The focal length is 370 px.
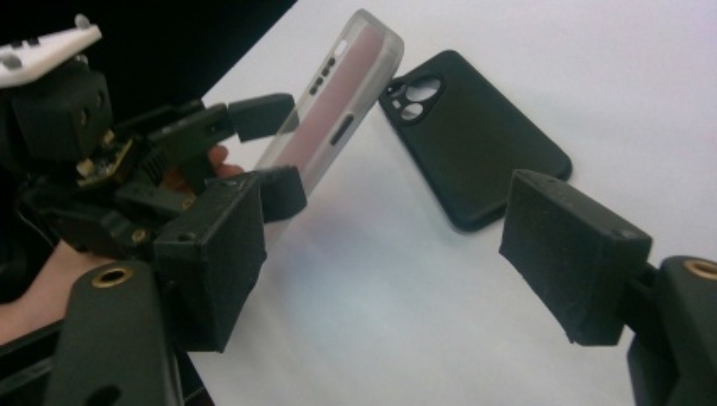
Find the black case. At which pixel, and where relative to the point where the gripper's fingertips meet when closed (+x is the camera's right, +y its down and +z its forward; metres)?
(472, 134), offset (0.070, -0.054, 0.141)

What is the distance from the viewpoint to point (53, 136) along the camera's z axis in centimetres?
16.2

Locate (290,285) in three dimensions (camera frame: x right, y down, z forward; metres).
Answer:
(-0.049, 0.060, 0.267)

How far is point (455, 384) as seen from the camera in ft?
0.607

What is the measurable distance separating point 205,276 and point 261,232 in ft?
0.101

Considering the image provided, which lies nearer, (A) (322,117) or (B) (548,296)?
(B) (548,296)

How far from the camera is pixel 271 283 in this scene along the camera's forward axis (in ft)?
0.903

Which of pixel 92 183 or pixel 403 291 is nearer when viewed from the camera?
pixel 92 183

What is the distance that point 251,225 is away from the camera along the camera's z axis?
93mm

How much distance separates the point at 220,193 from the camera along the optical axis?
3.56 inches

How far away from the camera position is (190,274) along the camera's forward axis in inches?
2.75

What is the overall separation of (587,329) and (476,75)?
246 mm

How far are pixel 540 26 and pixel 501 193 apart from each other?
0.546ft

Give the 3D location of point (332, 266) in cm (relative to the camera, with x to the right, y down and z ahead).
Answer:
(-1.8, 4.5, 25.8)

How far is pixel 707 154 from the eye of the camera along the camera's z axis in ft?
0.620

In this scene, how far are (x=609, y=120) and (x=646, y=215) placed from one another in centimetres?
6.8

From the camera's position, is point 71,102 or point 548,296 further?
point 71,102

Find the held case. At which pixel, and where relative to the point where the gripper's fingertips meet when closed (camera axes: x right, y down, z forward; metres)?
(339, 102), offset (-0.017, -0.052, 0.055)

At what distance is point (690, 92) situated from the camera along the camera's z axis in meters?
0.210
